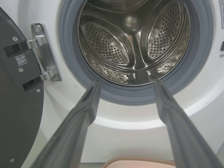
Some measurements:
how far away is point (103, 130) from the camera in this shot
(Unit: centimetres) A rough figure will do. 44 cm.
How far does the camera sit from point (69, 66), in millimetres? 344 mm.
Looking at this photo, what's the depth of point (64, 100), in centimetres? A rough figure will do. 40 cm.
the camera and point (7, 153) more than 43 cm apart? Nope.
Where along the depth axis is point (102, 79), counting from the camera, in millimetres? 439 mm.
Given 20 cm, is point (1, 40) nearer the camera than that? Nope.
